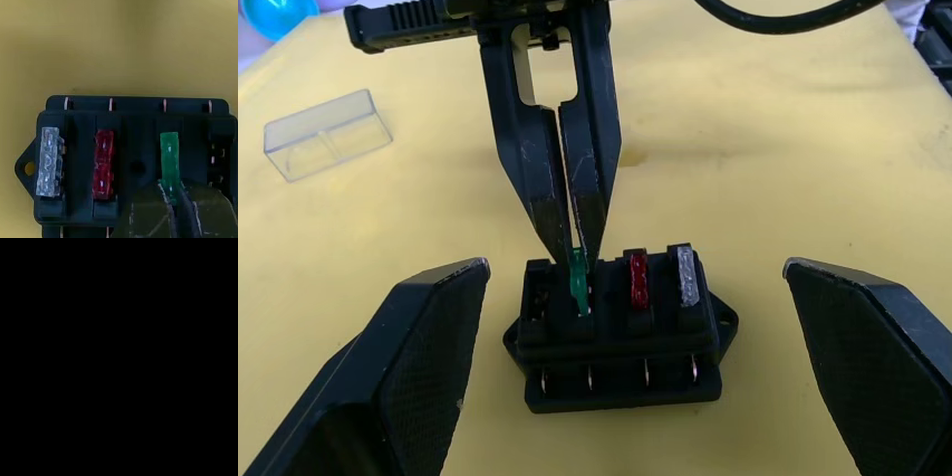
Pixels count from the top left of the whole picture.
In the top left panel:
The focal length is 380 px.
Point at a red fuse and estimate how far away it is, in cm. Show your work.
Pixel: (103, 165)
Opposite edges: (102, 200), (105, 130)
Apparent span = sqrt((105 - 102)^2 + (200 - 130)^2) = 70 px
True span ≈ 2.2 cm
Distance from the camera = focal length * true span / apparent span = 380 * 2.2 / 70 = 11.9 cm
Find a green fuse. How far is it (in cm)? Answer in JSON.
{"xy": [170, 154], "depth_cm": 11.0}
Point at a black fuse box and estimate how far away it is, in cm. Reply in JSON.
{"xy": [121, 184], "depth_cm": 12.0}
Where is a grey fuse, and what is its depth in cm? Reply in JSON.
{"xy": [49, 163], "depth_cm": 11.5}
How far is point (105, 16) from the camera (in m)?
0.143
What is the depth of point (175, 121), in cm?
12.2
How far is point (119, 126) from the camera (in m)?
0.121
